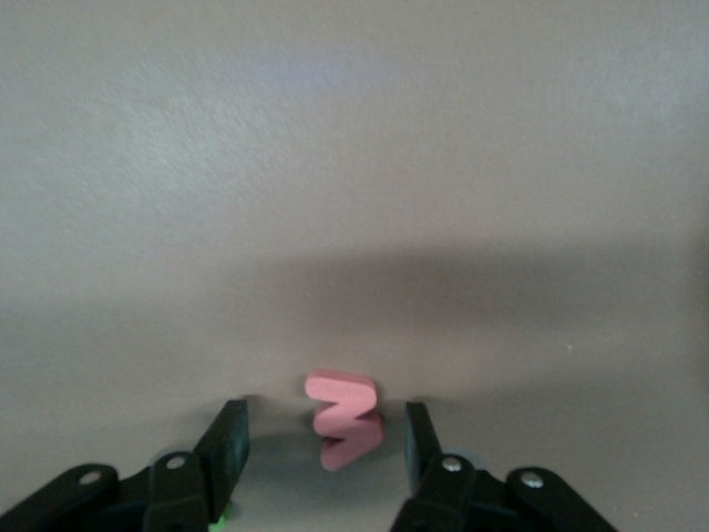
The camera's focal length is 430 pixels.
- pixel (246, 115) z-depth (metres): 0.146
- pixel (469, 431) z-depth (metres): 0.160
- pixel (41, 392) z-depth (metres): 0.159
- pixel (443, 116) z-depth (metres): 0.146
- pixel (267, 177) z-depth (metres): 0.149
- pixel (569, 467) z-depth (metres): 0.162
